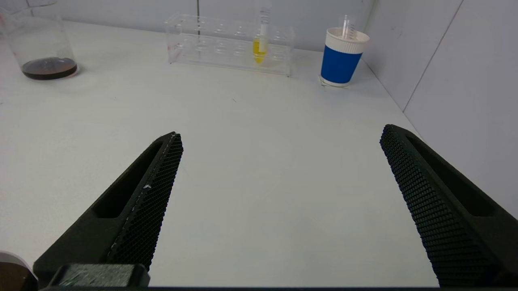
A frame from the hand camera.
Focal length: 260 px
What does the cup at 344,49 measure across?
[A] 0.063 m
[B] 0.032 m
[A]
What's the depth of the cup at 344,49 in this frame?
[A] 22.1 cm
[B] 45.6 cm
[B]
